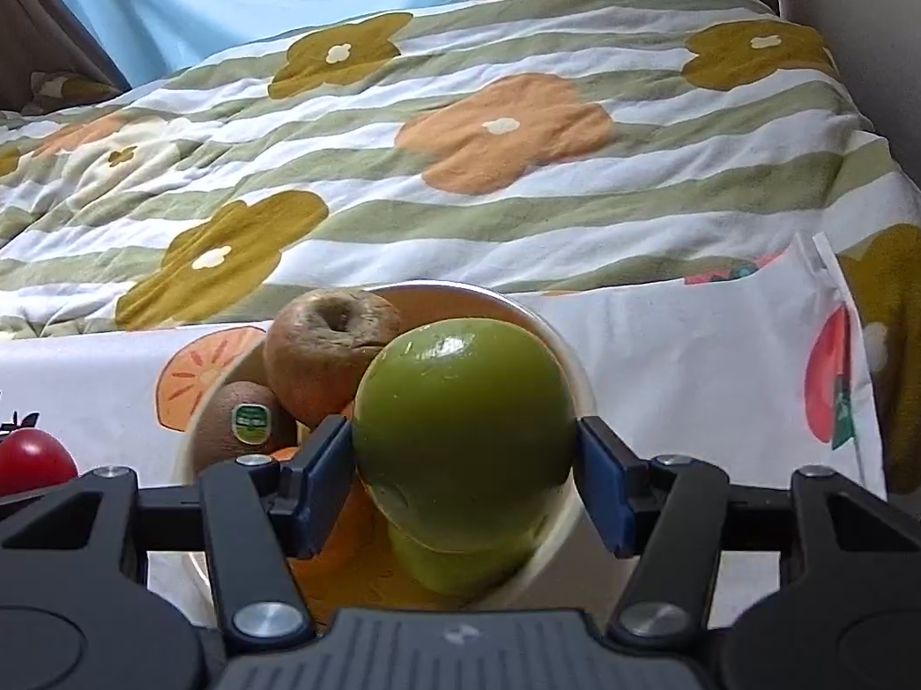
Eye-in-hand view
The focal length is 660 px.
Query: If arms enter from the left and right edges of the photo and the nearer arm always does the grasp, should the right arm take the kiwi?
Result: no
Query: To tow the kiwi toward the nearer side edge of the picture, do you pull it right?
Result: no
